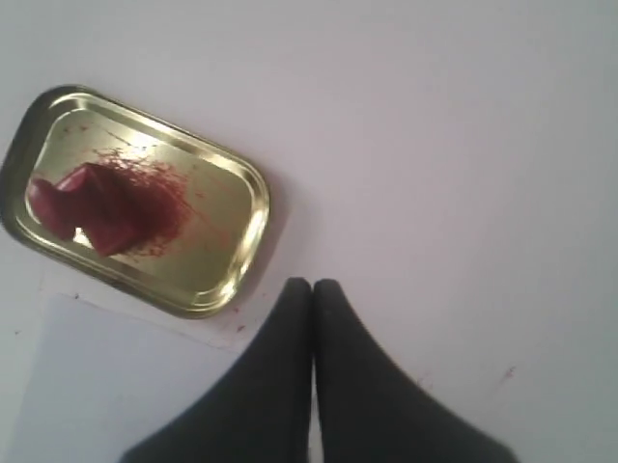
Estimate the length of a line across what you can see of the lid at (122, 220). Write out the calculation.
Physical size ~ 8.4 cm
Edge pixels: (97, 278), (167, 123)
Size in pixels = sqrt((167 - 97)**2 + (278 - 123)**2) = 170 px
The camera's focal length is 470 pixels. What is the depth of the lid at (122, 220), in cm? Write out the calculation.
Distance from the camera = focal length * physical size / size in pixels = 470 * 8.4 / 170 = 23.2 cm
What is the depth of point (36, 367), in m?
0.24
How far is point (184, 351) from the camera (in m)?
0.23
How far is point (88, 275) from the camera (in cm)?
23.8
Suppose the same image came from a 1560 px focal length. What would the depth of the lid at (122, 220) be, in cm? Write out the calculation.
Distance from the camera = focal length * physical size / size in pixels = 1560 * 8.4 / 170 = 77.1 cm
